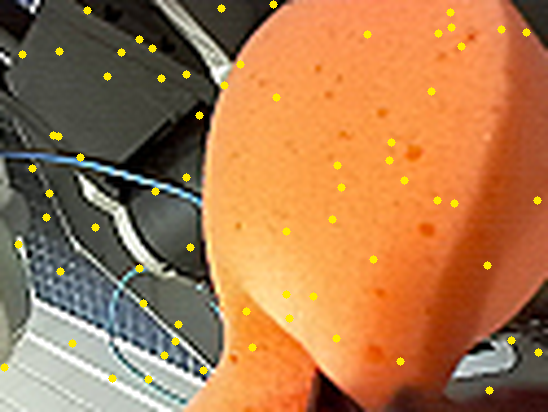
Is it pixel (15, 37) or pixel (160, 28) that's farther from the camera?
pixel (15, 37)

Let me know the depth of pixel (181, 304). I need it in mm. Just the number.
425

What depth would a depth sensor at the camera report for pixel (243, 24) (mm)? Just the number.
207

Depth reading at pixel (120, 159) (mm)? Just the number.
261

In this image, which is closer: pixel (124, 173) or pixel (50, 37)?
pixel (50, 37)

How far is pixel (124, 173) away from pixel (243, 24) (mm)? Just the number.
127

